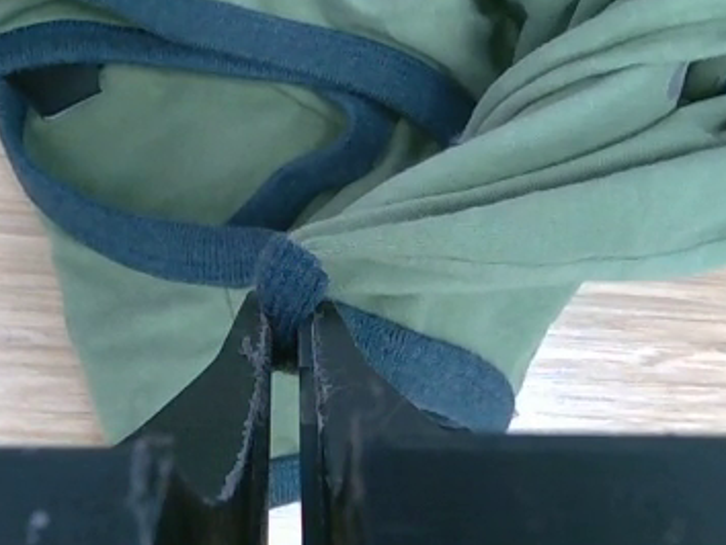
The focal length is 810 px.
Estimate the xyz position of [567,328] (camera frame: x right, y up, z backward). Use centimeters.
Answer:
(6.7, -1.8, -27.3)

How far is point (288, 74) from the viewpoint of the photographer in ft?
0.78

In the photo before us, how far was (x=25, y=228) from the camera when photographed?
236 millimetres

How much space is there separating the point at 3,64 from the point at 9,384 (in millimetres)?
93

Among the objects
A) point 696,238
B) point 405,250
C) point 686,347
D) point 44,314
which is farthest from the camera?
point 686,347

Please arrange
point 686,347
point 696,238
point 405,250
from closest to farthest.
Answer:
point 405,250, point 696,238, point 686,347

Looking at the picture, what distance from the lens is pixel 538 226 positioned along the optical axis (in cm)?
19.2

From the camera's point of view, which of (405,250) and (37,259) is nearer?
(405,250)

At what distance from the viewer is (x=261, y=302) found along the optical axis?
140 millimetres

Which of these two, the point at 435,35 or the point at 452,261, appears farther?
the point at 435,35

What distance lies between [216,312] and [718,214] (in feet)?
0.44

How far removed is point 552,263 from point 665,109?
5.4 cm

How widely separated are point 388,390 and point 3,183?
0.18 metres

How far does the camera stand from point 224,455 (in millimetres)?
79

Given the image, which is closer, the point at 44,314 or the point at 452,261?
the point at 452,261

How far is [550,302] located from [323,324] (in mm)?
103

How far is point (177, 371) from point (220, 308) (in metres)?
0.02

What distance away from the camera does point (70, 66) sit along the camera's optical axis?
0.745 feet

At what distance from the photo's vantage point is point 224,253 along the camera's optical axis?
0.22 meters

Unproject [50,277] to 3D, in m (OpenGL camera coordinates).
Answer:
(-0.094, -0.002, -0.237)

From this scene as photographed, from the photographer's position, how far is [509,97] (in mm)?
206

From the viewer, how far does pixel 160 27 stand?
8.67 inches

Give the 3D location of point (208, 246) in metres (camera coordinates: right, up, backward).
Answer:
(-0.043, 0.007, -0.220)
